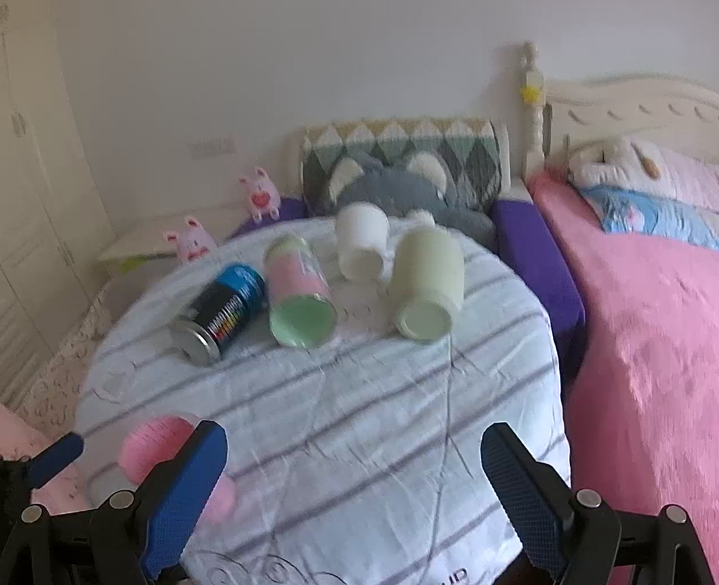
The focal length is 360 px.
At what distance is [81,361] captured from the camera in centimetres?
104.3

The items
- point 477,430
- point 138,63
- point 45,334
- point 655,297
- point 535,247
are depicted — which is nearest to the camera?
point 477,430

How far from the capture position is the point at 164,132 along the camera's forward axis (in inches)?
55.67

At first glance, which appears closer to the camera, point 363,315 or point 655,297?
point 363,315

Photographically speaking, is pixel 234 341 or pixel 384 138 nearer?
pixel 234 341

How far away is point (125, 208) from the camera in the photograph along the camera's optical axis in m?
1.737

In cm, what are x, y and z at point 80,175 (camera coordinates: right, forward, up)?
(-162.4, 154.4, 75.0)

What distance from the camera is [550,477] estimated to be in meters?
0.076

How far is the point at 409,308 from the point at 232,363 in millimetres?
184

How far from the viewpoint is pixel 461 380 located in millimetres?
286

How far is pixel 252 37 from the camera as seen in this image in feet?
3.607

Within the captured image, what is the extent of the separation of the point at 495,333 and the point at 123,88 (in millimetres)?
1973

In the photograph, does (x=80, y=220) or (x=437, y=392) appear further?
(x=80, y=220)

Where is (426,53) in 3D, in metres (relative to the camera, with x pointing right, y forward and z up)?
(0.234, 1.027, 0.842)

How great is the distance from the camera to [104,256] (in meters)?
1.444

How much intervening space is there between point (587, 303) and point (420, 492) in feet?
1.915

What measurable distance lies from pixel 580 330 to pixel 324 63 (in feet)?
3.930

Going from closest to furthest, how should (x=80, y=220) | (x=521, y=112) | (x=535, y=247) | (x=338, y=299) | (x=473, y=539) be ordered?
(x=473, y=539), (x=338, y=299), (x=535, y=247), (x=521, y=112), (x=80, y=220)

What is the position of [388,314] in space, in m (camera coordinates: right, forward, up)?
(0.030, 0.373, -0.023)

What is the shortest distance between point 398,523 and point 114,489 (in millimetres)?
242

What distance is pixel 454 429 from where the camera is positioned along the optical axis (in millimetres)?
245

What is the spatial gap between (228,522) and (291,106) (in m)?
1.395

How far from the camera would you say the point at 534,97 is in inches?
37.44
